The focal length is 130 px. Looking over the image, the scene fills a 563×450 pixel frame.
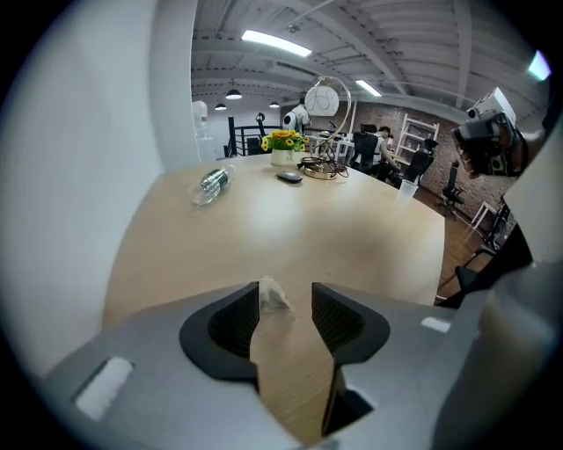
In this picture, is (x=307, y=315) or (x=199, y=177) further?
(x=199, y=177)

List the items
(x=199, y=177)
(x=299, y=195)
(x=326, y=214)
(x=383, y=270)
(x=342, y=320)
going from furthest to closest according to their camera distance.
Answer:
1. (x=199, y=177)
2. (x=299, y=195)
3. (x=326, y=214)
4. (x=383, y=270)
5. (x=342, y=320)

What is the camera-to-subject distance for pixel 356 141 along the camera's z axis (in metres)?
2.01

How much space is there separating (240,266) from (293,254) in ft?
0.29

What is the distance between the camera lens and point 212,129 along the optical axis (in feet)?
12.62

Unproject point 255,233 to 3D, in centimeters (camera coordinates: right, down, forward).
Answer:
(-5.4, 2.3, 25.6)

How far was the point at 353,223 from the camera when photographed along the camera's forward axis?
0.965 ft

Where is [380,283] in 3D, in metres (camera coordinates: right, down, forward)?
(0.158, 0.101, 0.176)

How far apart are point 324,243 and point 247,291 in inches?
7.56

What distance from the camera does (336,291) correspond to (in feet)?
0.25

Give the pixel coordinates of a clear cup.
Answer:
(406, 187)

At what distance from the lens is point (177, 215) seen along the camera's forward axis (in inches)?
11.30

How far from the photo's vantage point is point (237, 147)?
364.9 cm

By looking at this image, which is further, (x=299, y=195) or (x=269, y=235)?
(x=299, y=195)

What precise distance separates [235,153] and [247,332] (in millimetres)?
4469

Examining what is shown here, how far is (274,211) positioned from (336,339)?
27.9 cm

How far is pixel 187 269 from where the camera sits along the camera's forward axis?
0.18 metres

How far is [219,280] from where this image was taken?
17.5 centimetres
